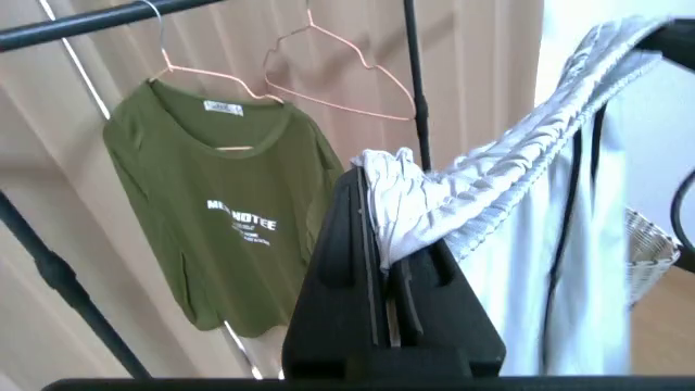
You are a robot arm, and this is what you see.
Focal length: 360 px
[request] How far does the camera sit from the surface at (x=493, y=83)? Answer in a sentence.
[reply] The camera sees the surface at (x=493, y=83) at a depth of 49.0in.
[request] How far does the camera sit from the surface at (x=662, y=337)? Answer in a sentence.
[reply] The camera sees the surface at (x=662, y=337) at a depth of 41.4in.
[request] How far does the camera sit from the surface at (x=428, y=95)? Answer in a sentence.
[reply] The camera sees the surface at (x=428, y=95) at a depth of 43.4in.
